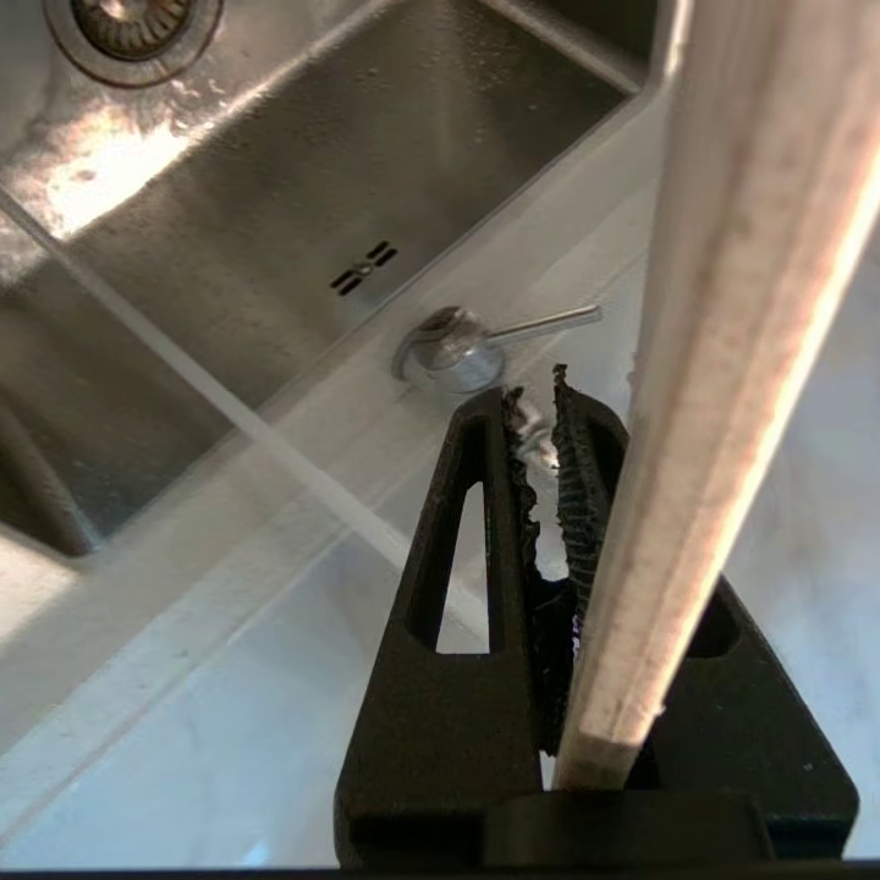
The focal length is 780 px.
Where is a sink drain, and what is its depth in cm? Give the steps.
Location: (133, 40)
Edge pixels: (58, 43), (208, 43)
Span in pixels = 208 - 58 = 150 px
True span ≈ 9.8 cm
Distance = focal length * true span / span in pixels = 780 * 9.8 / 150 = 51.0 cm
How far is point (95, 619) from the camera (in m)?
0.486
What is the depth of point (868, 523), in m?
0.576
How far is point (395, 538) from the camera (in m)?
0.564
